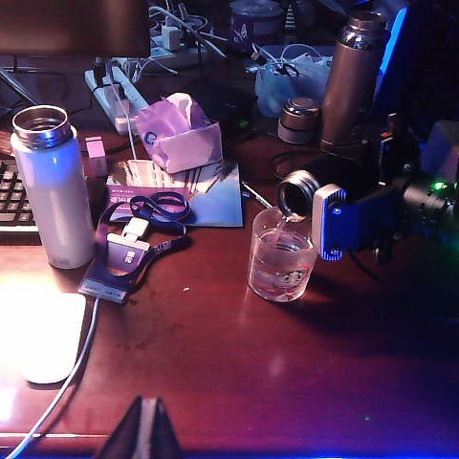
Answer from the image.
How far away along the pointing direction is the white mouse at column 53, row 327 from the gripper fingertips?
31.0 cm
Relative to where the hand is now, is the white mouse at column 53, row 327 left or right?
left
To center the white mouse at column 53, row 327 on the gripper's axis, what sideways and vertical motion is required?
left: 14.8 cm, down: 25.3 cm
